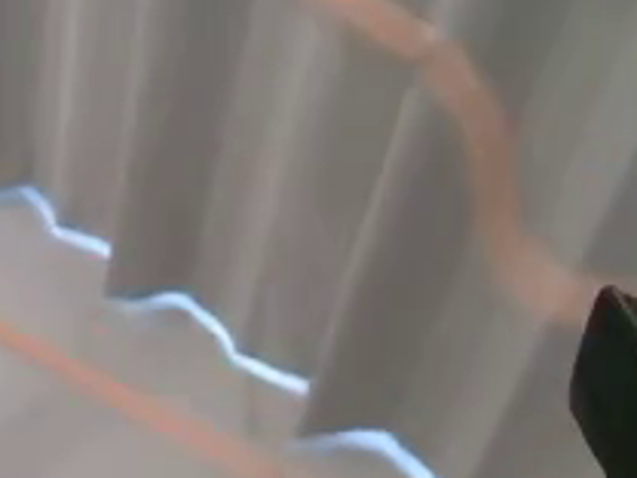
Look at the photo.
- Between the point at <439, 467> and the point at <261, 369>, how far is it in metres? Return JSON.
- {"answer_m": 0.33}
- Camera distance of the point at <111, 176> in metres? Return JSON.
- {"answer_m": 1.66}
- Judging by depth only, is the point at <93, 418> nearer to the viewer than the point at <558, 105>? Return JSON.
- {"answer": false}
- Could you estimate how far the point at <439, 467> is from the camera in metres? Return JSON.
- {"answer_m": 1.49}
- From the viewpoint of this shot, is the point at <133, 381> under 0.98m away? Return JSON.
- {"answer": false}
